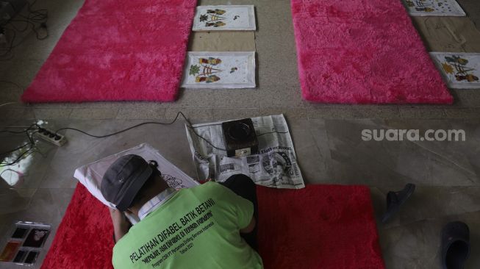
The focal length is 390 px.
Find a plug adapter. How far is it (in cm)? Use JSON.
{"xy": [51, 137], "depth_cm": 227.7}
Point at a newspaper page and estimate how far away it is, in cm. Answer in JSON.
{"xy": [251, 166], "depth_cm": 215.6}
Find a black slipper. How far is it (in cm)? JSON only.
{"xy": [397, 201], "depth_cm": 191.1}
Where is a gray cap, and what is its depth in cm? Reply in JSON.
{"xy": [125, 180], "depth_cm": 143.6}
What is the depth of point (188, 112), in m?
2.429
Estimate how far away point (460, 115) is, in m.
2.426
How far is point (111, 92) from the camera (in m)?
2.495
